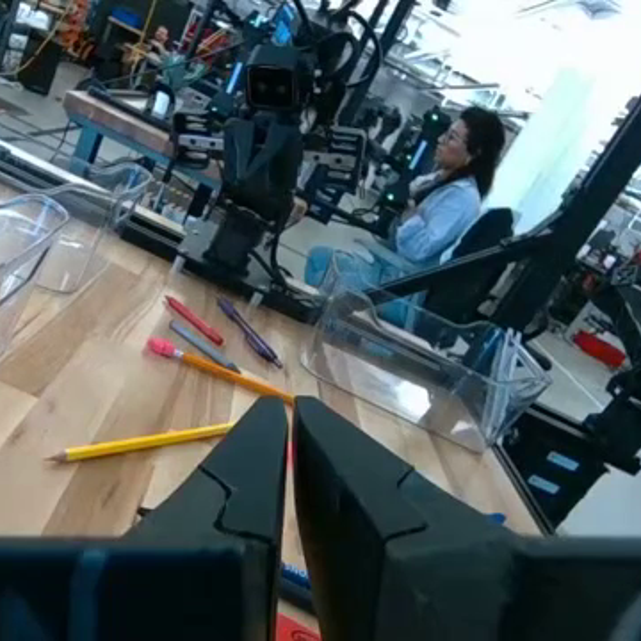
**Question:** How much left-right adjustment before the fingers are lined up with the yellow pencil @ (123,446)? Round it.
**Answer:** 0.09 m to the left

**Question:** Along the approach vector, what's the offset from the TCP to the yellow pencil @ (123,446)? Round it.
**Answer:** ~0.22 m

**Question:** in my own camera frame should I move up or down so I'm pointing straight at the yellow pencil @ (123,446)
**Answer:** down

